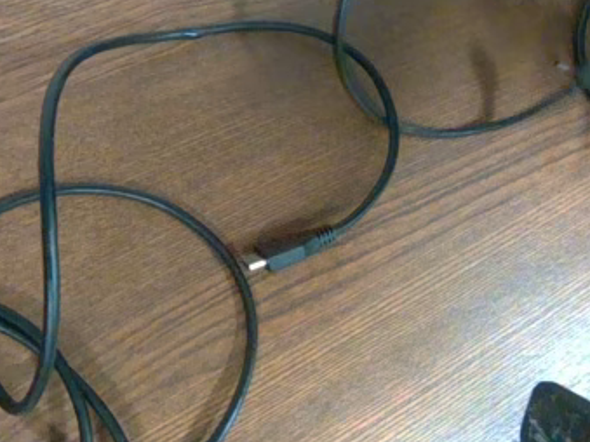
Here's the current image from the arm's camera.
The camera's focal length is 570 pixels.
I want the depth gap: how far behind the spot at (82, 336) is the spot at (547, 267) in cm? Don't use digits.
Eight centimetres
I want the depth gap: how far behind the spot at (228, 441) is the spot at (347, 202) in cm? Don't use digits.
Five centimetres
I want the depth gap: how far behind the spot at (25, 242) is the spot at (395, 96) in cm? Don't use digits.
Eight centimetres
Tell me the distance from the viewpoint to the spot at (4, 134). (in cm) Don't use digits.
Twenty-eight centimetres
